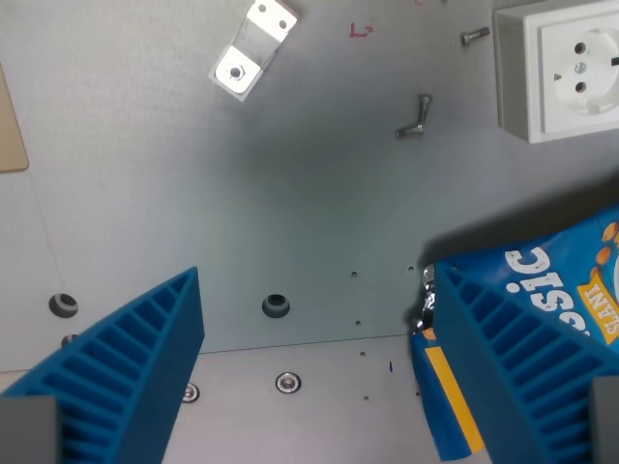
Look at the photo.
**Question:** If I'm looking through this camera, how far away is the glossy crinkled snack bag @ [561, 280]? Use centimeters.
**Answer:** 31.2 centimeters

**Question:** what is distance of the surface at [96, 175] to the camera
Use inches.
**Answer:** 12.9 inches

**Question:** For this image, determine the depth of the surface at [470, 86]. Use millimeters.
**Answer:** 311 millimeters

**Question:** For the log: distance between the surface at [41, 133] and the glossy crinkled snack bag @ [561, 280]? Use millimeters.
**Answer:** 288 millimeters

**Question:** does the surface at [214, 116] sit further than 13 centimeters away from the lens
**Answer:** Yes

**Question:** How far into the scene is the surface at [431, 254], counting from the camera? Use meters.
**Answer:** 0.351 meters

